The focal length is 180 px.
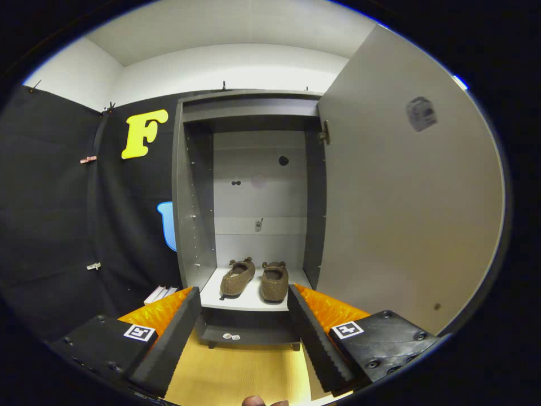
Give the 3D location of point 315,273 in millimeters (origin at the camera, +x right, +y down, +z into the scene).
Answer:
(142, 242, 512)

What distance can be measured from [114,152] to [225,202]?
74.3 centimetres

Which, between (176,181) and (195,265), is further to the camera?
(195,265)

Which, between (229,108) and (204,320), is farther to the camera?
(204,320)

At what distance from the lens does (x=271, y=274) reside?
1.886 feet

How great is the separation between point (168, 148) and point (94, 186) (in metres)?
0.527

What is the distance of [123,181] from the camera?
2.400 feet

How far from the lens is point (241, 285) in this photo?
478 mm

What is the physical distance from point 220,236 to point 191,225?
24.5cm

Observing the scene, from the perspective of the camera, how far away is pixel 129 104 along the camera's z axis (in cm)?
69.5

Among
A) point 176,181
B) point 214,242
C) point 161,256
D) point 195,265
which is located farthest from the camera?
point 161,256

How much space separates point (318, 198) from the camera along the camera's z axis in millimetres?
541

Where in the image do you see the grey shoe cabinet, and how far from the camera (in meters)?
(193, 186), 0.492 meters

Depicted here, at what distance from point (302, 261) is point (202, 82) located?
1180 millimetres

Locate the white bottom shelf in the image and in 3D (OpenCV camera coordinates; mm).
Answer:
[246, 301], at (-58, 316, 444)

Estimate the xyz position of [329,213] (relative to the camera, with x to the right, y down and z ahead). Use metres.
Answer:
(0.147, 0.028, 0.444)

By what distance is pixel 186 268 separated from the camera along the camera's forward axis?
0.409 m

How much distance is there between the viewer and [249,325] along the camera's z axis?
0.532m

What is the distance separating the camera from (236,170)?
2.236 ft

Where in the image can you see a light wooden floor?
(229, 375)
